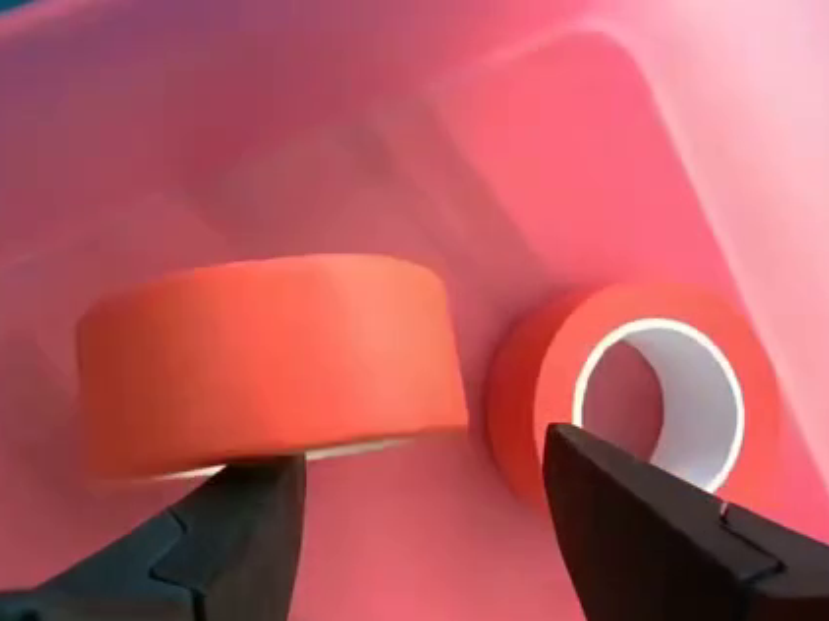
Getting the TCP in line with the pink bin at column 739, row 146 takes 0.089 m to the right and 0.047 m up.
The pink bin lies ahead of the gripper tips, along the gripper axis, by 0.089 m.
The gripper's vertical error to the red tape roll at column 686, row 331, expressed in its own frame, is 0.010 m up.
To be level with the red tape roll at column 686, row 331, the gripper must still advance 0.037 m.
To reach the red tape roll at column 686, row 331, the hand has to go right.
